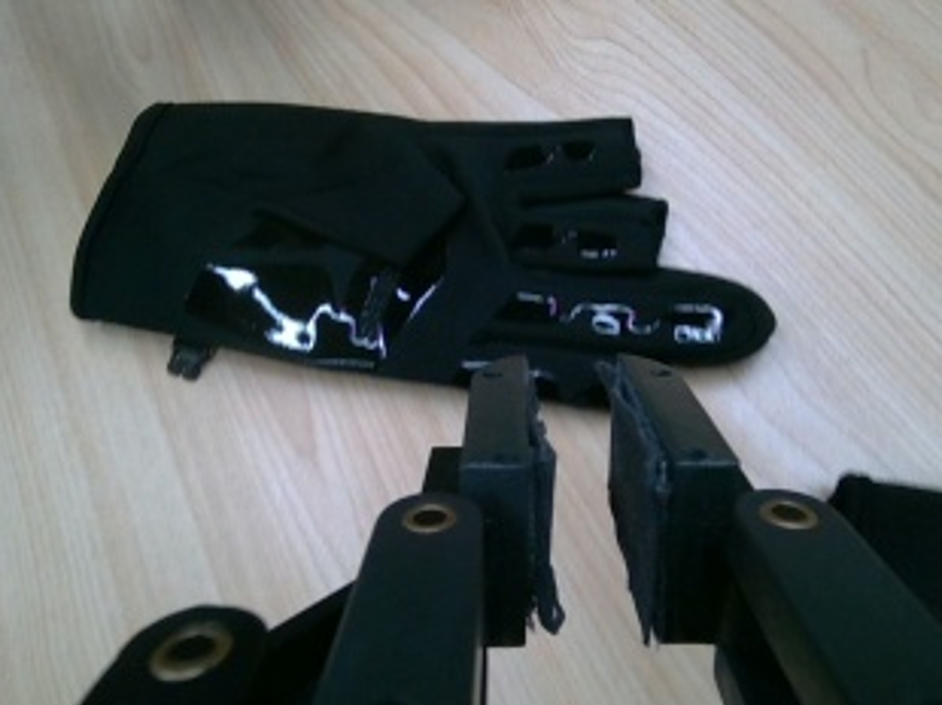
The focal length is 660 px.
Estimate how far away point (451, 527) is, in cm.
6.8
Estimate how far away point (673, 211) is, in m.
0.219
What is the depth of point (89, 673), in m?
0.182
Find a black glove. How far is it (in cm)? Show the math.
Position in the image: (393, 247)
Edge pixels: (83, 237), (653, 262)
Apparent size = sqrt((653 - 83)**2 + (262 - 237)**2) = 571 px
Physical size ~ 18.6 cm
Depth = focal length * physical size / apparent size = 660 * 18.6 / 571 = 21.5 cm
